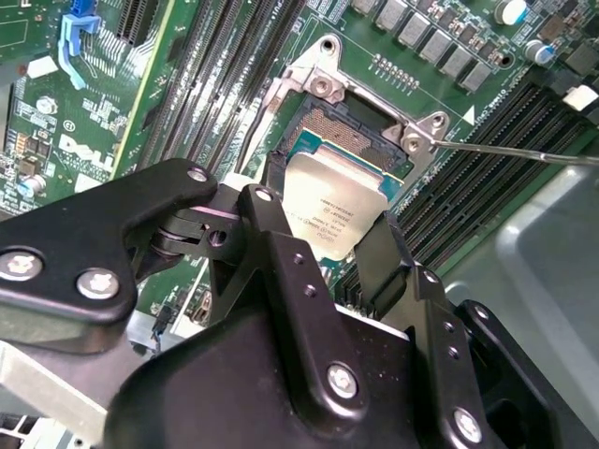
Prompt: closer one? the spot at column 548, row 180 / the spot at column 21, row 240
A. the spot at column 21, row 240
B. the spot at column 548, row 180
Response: A

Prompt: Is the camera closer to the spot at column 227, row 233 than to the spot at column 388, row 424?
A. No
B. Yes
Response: A

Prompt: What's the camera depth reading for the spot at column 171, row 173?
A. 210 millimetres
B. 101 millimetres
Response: B

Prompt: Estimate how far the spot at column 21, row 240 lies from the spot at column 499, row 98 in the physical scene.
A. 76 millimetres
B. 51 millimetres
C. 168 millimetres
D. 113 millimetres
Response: C

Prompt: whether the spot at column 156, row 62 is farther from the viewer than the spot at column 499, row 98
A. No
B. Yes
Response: A

